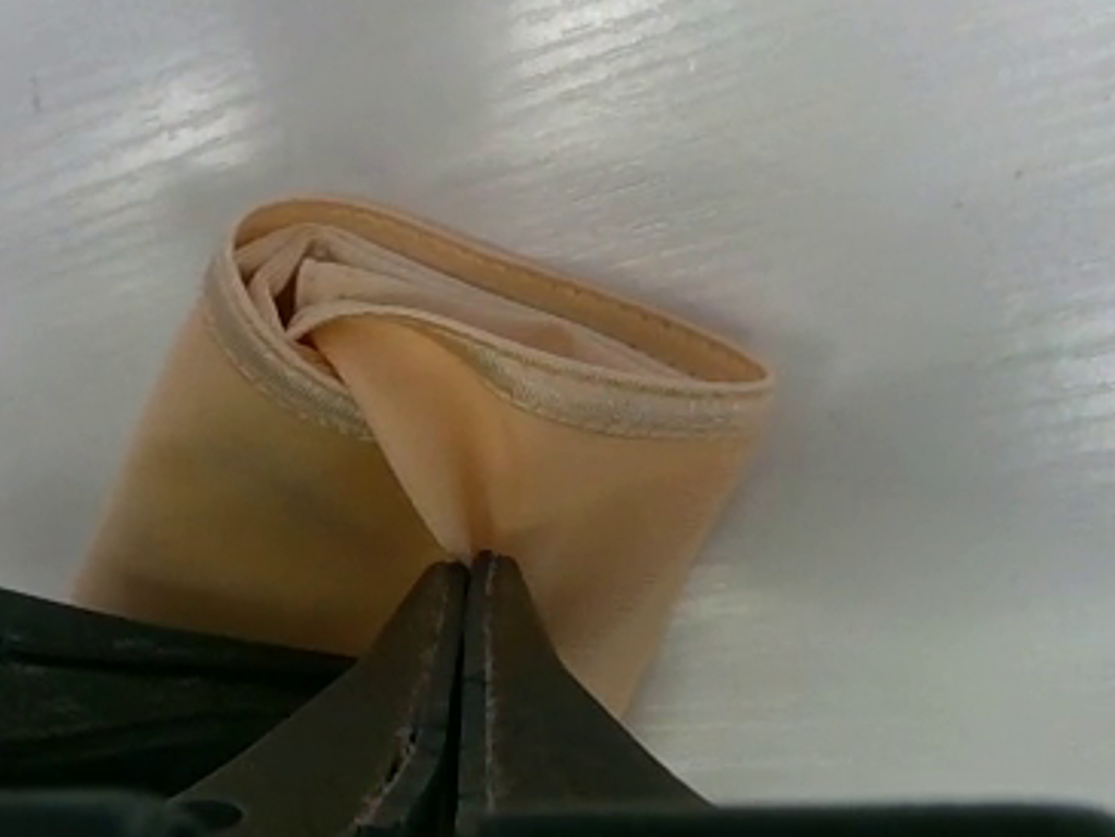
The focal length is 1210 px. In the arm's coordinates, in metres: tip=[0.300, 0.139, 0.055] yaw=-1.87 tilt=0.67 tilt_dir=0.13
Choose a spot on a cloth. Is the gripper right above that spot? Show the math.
Cloth: pixel (392, 395)
Going straight down, the gripper lands at: (545, 510)
Error right in the image ≈ -0.011 m
Error up in the image ≈ 0.024 m
Image right, in the arm's axes = (cos(yaw), sin(yaw)) = (cos(-1.87), sin(-1.87)) = (-0.295, -0.956)
Image up, in the arm's axes = (-sin(yaw), cos(yaw)) = (0.956, -0.295)
Move = error right × image right + error up × image up = -0.011 × (-0.295, -0.956) + 0.024 × (0.956, -0.295) = (0.026, 0.003) m
New position = tip + move = (0.300, 0.139) + (0.026, 0.003) = (0.326, 0.142) m
Distance to move = √(0.026² + 0.003²) = 0.026 m
Lined up (within 0.02 m)? 0.026 ≥ 0.02, so no
